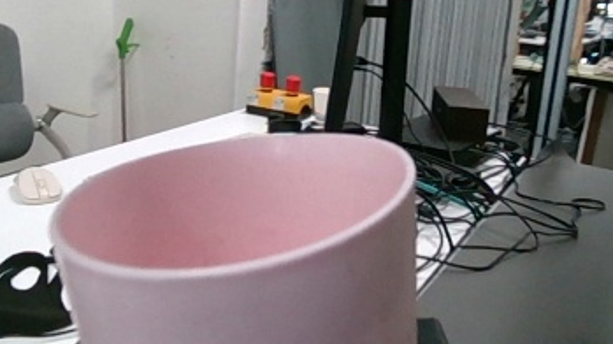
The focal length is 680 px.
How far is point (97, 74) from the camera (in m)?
2.69
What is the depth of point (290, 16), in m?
2.48
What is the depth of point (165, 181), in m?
0.15
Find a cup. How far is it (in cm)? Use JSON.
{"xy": [237, 272], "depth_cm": 9.7}
